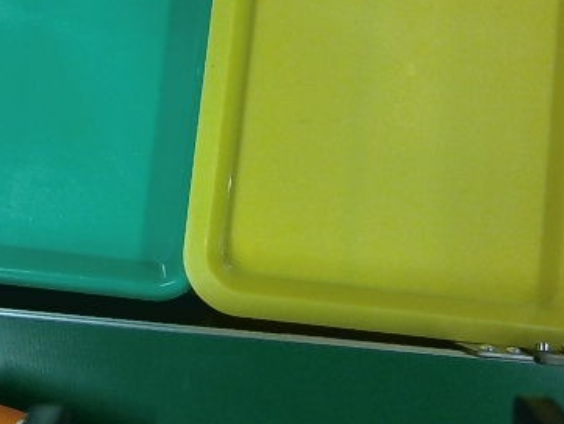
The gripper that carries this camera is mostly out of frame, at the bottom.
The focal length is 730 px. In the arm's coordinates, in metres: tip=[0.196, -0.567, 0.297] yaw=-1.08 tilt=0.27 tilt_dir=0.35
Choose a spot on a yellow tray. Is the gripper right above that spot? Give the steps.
Yellow tray: pixel (411, 150)
Going straight down, the gripper lands at: (242, 332)
Error right in the image ≈ 0.113 m
Error up in the image ≈ 0.105 m
Image right, in the arm's axes = (cos(yaw), sin(yaw)) = (cos(-1.08), sin(-1.08)) = (0.471, -0.882)
Image up, in the arm's axes = (-sin(yaw), cos(yaw)) = (0.882, 0.471)
Move = error right × image right + error up × image up = 0.113 × (0.471, -0.882) + 0.105 × (0.882, 0.471) = (0.146, -0.050) m
Goal = tip + move = (0.196, -0.567) + (0.146, -0.050) = (0.342, -0.617) m
Distance to move = √(0.146² + (-0.050)²) = 0.154 m
Lined up (within 0.02 m)? 0.154 ≥ 0.02, so no
